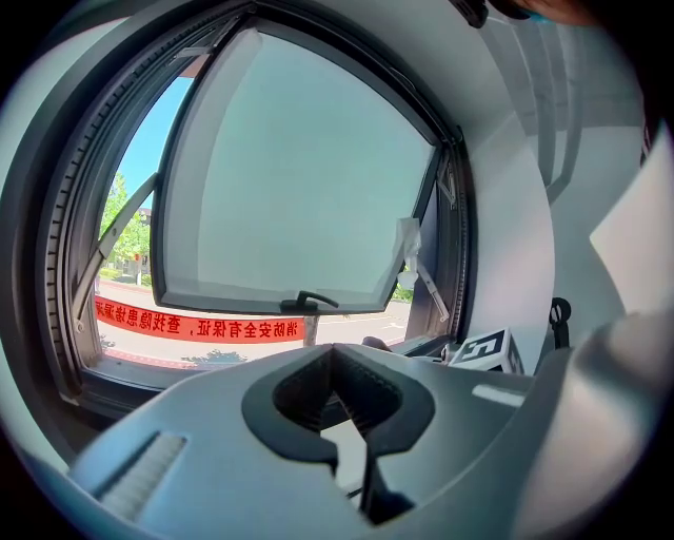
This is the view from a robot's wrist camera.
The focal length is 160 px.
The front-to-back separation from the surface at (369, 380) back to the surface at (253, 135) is 208 mm.
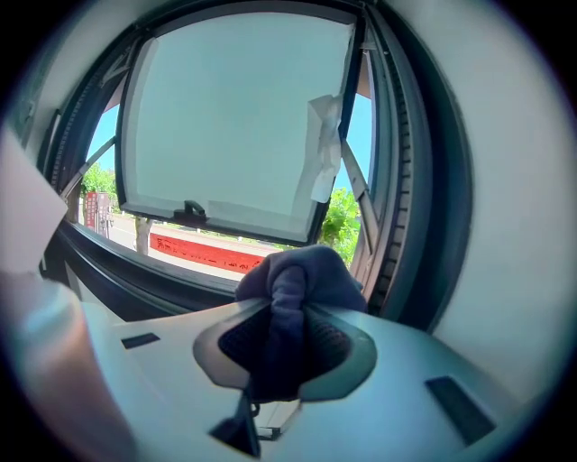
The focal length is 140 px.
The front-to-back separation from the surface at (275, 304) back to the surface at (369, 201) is 77 mm.
